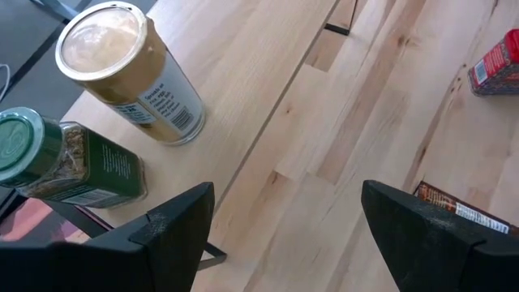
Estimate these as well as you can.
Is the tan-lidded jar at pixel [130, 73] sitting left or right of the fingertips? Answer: left
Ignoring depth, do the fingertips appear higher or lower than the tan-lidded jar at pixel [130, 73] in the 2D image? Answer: lower
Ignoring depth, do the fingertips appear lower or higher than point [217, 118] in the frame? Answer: lower
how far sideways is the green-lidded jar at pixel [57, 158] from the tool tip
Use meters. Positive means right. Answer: -0.128
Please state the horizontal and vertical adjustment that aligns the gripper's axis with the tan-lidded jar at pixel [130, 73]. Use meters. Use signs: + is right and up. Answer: [-0.086, 0.045]
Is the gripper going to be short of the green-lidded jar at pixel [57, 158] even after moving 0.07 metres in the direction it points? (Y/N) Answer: N
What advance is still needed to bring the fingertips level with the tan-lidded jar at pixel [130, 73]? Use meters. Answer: 0.059
